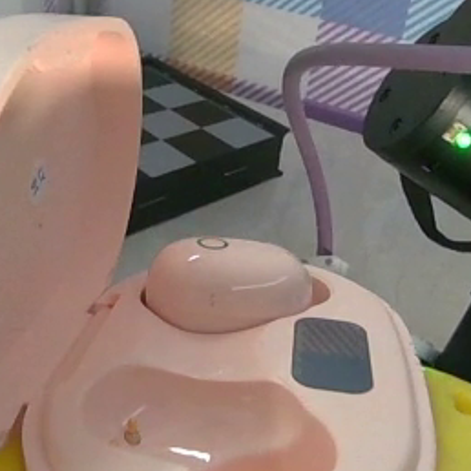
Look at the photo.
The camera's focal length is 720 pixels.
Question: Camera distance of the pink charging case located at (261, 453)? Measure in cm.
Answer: The pink charging case located at (261, 453) sits about 6.4 cm away.

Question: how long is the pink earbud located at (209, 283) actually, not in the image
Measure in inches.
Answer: About 0.8 in, I think.

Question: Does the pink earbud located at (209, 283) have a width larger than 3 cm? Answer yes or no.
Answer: no

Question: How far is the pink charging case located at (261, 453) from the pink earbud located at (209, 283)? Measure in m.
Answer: Approximately 0.022 m.

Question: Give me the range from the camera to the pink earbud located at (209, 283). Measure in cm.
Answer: It's roughly 8.1 cm from the lens.

